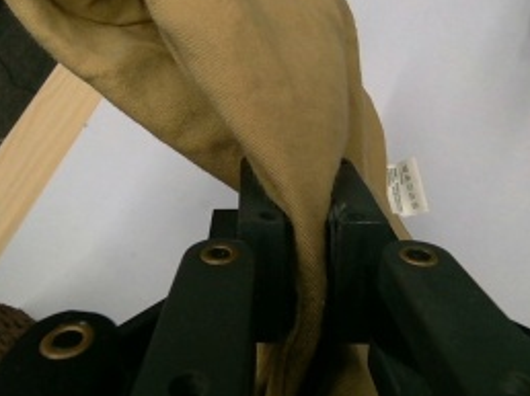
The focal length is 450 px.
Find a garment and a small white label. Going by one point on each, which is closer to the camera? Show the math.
Garment: pixel (237, 78), depth ≈ 8.7 cm
Small white label: pixel (405, 185), depth ≈ 30.3 cm
Compare the depths: 8.7 < 30.3
Closer: garment
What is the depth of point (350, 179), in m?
0.102
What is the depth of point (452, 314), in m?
0.060
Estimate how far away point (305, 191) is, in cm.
9.1
